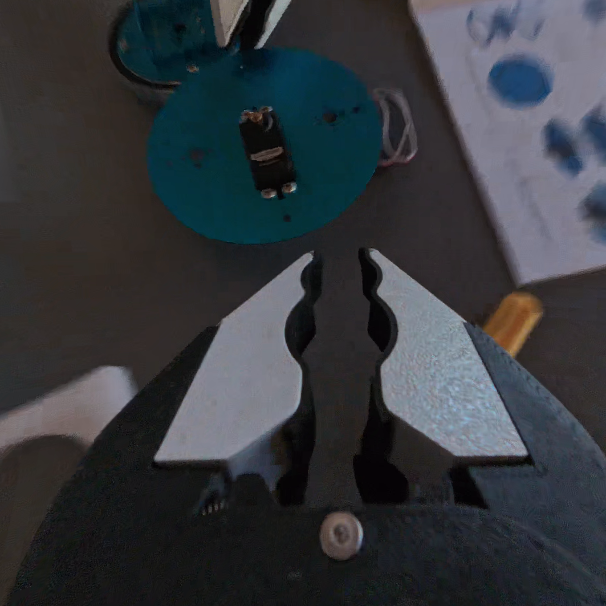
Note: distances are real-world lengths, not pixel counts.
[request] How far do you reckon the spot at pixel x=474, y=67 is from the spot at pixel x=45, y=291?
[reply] They're about 29.0 cm apart.
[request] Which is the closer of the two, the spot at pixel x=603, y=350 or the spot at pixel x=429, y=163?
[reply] The spot at pixel x=603, y=350 is closer to the camera.
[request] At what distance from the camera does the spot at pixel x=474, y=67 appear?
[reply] Approximately 21.2 cm.
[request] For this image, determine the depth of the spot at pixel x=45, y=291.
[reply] That's 21.8 cm.
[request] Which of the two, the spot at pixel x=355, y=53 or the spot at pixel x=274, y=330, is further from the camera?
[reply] That's the spot at pixel x=355, y=53.
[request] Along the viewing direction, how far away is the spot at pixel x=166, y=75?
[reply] About 22.0 cm.
